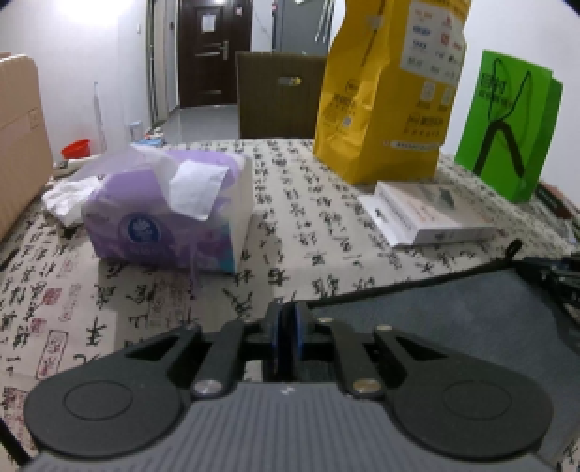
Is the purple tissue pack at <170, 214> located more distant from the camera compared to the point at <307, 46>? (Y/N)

N

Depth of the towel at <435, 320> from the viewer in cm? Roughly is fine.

about 16 cm

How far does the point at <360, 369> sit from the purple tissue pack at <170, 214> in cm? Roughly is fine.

about 15 cm

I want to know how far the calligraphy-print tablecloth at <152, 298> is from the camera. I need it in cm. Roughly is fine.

about 18 cm

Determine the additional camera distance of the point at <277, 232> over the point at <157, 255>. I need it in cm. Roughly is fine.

about 6 cm

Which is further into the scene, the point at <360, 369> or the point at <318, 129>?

the point at <318, 129>

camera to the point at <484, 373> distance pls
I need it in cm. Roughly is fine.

about 5 cm

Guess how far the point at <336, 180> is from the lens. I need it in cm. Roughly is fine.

about 34 cm

